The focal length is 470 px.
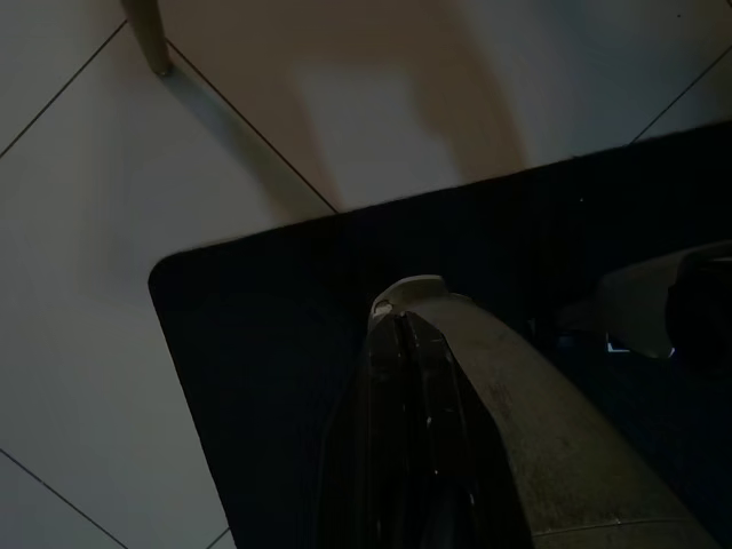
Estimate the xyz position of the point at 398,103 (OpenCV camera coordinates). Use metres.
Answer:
(0.039, -0.232, 0.635)

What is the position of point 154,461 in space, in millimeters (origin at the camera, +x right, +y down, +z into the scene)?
(-301, 263, 649)

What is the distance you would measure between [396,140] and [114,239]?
402mm

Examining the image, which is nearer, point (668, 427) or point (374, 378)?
point (374, 378)

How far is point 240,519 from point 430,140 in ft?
1.977

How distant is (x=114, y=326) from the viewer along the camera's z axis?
630 mm

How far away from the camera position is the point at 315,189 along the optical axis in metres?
0.636

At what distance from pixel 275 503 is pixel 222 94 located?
0.573 m

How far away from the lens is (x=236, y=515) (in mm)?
666

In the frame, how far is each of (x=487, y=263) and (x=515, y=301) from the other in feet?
0.224

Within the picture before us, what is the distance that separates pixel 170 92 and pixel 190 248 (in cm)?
20.6

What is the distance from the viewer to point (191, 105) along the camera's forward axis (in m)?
0.611

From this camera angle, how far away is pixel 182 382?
64.2 cm

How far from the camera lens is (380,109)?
0.634 meters

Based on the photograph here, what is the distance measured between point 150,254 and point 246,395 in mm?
233

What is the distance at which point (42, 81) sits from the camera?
59.9cm

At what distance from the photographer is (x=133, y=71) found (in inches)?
23.53

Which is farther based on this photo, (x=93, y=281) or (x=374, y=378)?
(x=93, y=281)

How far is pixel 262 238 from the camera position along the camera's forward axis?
636 millimetres

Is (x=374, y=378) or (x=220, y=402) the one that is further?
(x=220, y=402)

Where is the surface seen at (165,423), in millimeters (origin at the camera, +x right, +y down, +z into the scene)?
(-285, 209, 646)
